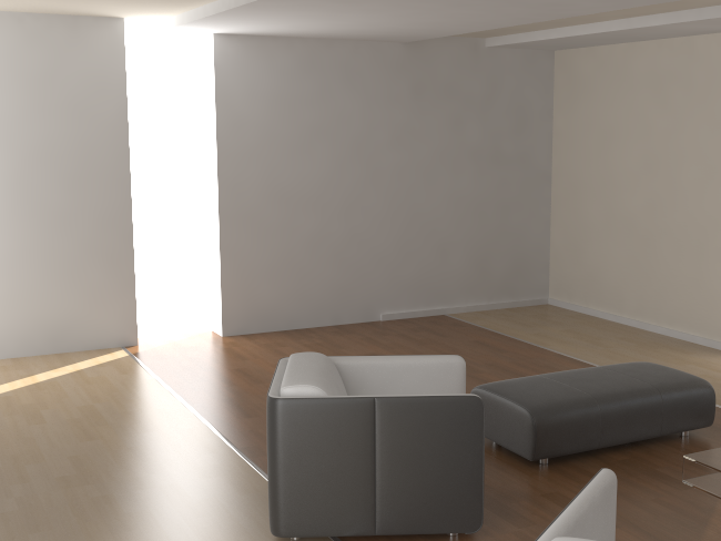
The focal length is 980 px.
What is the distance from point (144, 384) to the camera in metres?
6.94

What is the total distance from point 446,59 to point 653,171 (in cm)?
216

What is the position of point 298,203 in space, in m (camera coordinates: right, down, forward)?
(-0.53, -0.58, 8.60)

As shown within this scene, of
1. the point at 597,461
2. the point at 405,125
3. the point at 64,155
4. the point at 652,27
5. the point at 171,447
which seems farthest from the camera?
the point at 405,125

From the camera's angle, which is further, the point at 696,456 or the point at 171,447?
the point at 171,447

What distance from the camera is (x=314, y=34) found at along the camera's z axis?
814 centimetres

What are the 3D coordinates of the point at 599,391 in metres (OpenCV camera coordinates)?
(1.30, 0.66, 5.29)

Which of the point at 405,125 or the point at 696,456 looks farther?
the point at 405,125

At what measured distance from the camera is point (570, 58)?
30.5 ft

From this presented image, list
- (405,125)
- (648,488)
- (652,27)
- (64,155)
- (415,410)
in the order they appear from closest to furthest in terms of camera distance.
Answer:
(415,410) < (648,488) < (652,27) < (64,155) < (405,125)

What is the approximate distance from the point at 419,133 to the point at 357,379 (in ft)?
15.1

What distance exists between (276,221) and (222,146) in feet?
2.57

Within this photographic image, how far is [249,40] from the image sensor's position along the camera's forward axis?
8227 mm

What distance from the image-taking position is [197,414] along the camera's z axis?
6.19 metres

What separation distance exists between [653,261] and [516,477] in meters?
4.03

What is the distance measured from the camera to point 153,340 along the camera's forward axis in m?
8.33

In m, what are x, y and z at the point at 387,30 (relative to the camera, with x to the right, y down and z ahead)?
(0.22, -1.87, 7.70)

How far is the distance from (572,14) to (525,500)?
340 centimetres

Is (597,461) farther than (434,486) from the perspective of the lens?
Yes

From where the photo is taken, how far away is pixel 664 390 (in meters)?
5.38

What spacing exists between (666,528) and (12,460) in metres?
3.40

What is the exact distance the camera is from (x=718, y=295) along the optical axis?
7.75m

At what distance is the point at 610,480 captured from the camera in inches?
123
